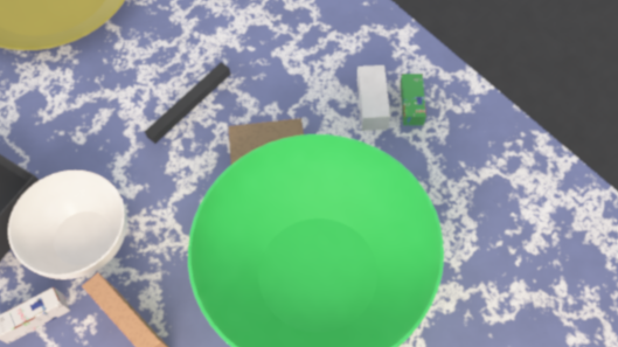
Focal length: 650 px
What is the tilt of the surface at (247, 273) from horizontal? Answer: 35°
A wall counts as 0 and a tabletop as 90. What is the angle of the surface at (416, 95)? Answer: 90°
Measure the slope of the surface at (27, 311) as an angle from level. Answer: 0°
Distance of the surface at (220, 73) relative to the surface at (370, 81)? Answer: 18.0 centimeters
